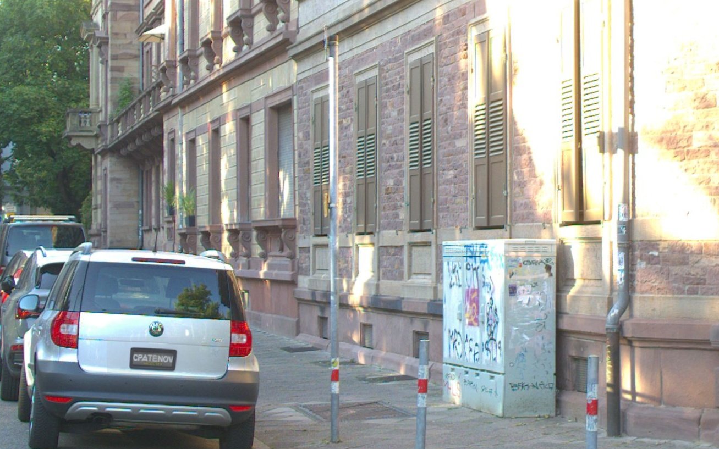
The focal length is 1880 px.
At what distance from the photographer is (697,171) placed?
1507 centimetres

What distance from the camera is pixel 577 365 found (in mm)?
17201

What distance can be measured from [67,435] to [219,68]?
25071 millimetres

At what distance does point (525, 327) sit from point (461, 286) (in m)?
4.17

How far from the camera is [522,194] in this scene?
61.8 ft

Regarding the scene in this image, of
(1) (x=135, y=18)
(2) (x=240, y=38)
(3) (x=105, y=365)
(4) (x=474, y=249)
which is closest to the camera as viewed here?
(3) (x=105, y=365)

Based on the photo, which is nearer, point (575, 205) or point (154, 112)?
point (575, 205)

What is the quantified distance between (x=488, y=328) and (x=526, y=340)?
99 centimetres

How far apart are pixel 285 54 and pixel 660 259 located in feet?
54.9

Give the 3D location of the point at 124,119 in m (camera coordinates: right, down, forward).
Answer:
(-8.08, -3.59, 64.79)

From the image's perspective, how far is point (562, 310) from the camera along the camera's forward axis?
17.1 meters

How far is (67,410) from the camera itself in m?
14.5

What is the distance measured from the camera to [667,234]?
15335 mm

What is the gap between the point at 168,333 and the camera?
47.3 ft

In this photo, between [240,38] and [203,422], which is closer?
[203,422]

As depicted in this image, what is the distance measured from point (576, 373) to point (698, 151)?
3.07 metres

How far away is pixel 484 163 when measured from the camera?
2017 centimetres

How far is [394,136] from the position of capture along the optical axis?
24.3 meters

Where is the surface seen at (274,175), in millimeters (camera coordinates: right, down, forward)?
(-1478, -852, 32754)

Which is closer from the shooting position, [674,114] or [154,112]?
[674,114]

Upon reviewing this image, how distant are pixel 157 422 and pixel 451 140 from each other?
782 cm

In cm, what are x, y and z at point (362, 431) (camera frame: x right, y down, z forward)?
(3, 183, 1677)

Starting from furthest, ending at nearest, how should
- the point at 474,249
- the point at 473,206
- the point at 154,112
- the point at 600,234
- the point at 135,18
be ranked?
the point at 135,18, the point at 154,112, the point at 473,206, the point at 474,249, the point at 600,234
